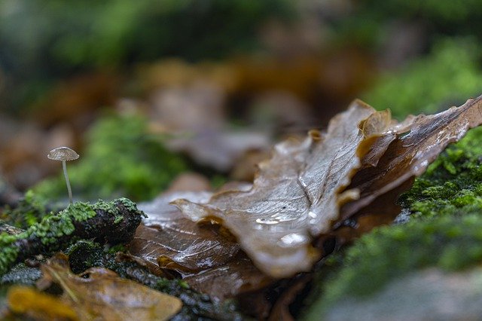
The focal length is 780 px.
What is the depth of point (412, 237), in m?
0.182
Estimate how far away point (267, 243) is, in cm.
19.5
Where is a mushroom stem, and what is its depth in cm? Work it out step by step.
Pixel: (67, 181)
Opposite edges: (62, 160), (71, 203)
Size in pixels = sqrt((71 - 62)**2 + (203 - 160)**2) = 44 px
Actual size ~ 1.2 cm
Depth = focal length * actual size / size in pixels = 780 * 1.2 / 44 = 21.3 cm
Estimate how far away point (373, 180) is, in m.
0.213
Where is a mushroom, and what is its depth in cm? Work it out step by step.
Pixel: (63, 157)
Opposite edges: (60, 147), (71, 203)
Size in pixels = sqrt((71 - 60)**2 + (203 - 147)**2) = 57 px
Actual size ~ 1.6 cm
Depth = focal length * actual size / size in pixels = 780 * 1.6 / 57 = 21.9 cm
